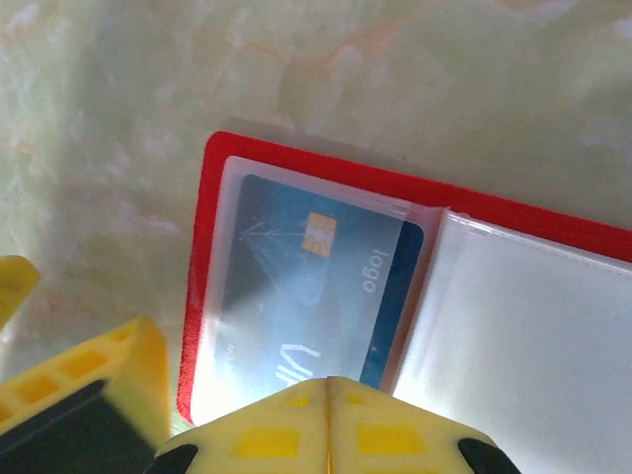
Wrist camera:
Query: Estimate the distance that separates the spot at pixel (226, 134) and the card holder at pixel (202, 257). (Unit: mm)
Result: 40
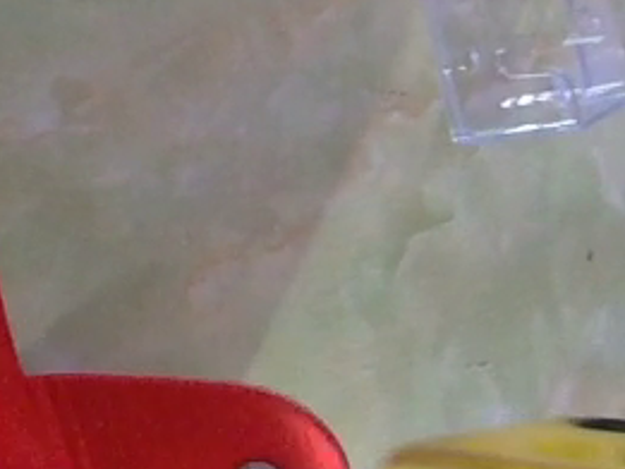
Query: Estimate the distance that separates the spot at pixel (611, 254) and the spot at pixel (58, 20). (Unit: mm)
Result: 193
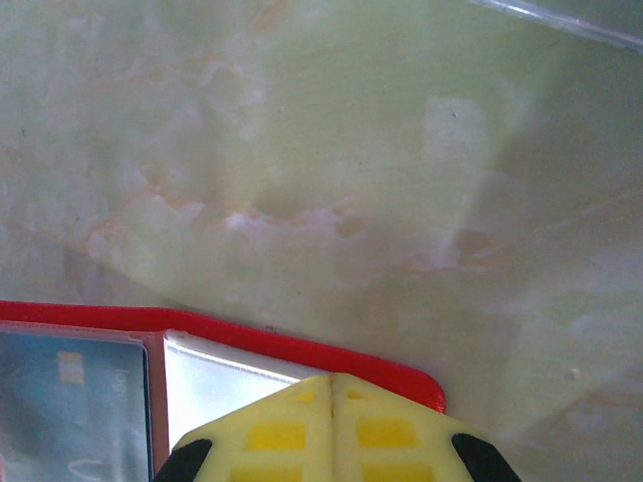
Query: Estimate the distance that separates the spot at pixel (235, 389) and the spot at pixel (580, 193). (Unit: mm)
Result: 96
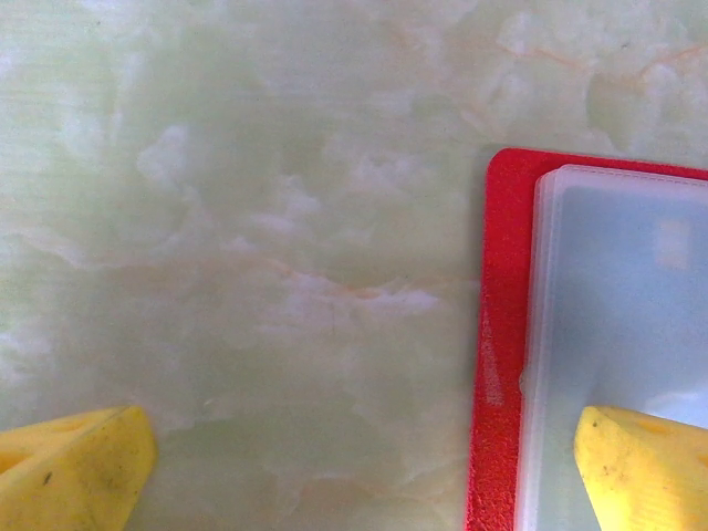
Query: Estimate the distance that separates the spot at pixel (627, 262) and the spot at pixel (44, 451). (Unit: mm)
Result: 124
